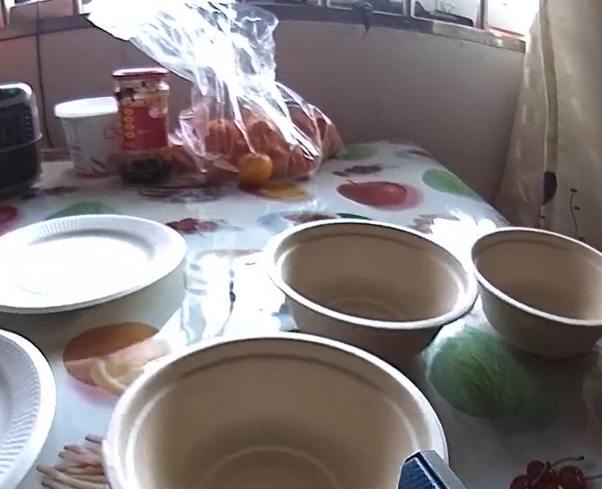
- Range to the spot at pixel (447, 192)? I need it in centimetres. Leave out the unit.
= 56.5
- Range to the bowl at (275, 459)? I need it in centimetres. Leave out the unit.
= 21.4
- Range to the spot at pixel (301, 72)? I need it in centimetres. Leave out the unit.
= 77.0
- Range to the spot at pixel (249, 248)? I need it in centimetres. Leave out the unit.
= 41.2
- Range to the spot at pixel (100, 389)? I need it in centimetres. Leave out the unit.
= 24.3
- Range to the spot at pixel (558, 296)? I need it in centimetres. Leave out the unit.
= 34.3
